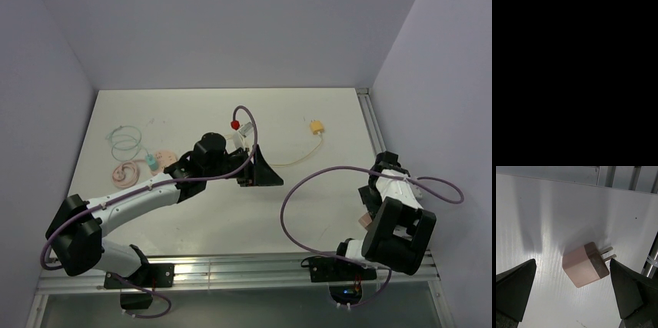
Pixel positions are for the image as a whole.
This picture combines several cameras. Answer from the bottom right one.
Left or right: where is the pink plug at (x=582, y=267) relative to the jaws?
To reach the pink plug at (x=582, y=267), the hand has to go right.

